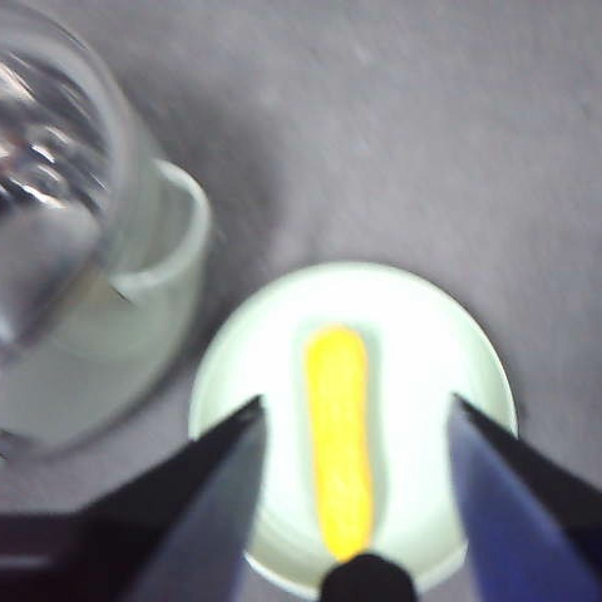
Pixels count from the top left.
0.1 m forward along the gripper axis — would that still leave it short of the yellow corn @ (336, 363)? (Y/N)

Y

Is the yellow corn positioned to the left or right of the gripper in this frame?

left

